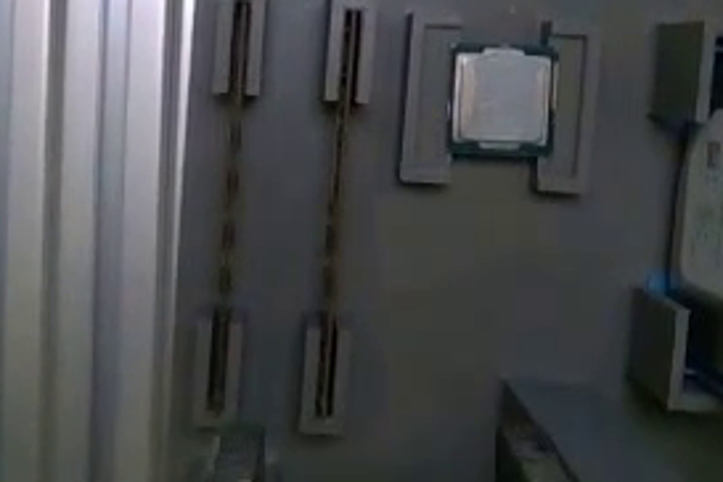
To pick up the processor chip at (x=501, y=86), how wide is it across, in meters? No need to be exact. 0.03
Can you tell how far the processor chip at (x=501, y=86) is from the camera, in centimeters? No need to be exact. 35
